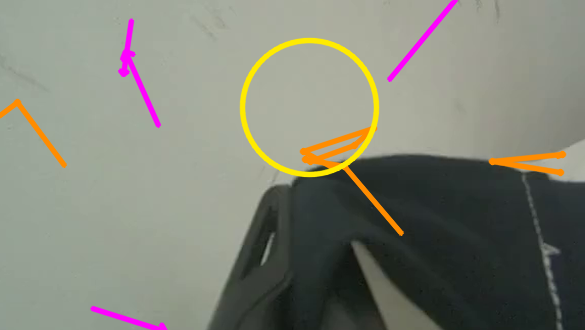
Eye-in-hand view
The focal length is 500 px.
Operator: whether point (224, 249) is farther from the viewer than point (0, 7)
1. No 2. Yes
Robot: 2
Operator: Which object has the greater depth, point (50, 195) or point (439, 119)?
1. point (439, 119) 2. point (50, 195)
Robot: 1
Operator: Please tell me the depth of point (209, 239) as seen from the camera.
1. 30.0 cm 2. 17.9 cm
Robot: 1
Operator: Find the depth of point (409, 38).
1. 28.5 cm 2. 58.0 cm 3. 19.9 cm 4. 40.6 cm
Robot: 1
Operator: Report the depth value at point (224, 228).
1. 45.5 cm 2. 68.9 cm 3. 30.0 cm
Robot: 3
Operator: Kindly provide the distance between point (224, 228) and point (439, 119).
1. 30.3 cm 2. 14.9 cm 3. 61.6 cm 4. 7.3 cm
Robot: 2
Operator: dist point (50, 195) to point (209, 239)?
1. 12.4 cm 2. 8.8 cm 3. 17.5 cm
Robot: 2
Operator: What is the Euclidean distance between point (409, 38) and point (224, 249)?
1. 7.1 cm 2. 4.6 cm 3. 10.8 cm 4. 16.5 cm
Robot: 4
